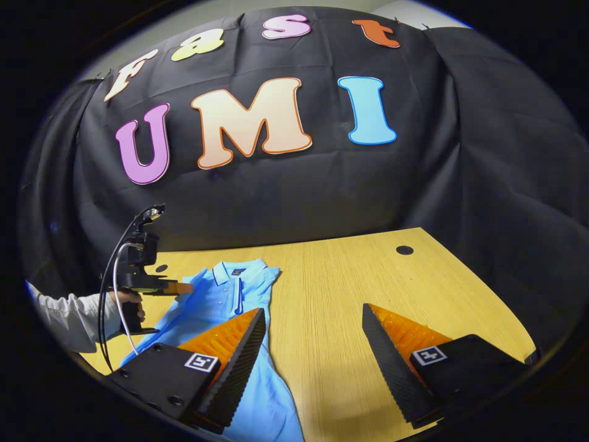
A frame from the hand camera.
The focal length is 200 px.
- Using depth, how far is the spot at [321, 195] from the spot at [187, 110]? Round it.
- They're about 56 cm apart.
- How far off is the shirt seen at [225, 295] from the spot at [367, 352]? Round it.
- Roughly 34 cm.
- Please tell me the depth of the spot at [456, 298] as seen from the camera. Round it.
- I'd estimate 28 cm.
- Identify the one closer to the camera: the spot at [426, 315] or the shirt seen at [225, 295].
- Looks like the spot at [426, 315].
- Which one's further back, the spot at [321, 195] or the spot at [367, 352]?
- It would be the spot at [321, 195].
- What's the distance from my viewpoint to the spot at [360, 80]? Round it.
- Close to 46 cm.
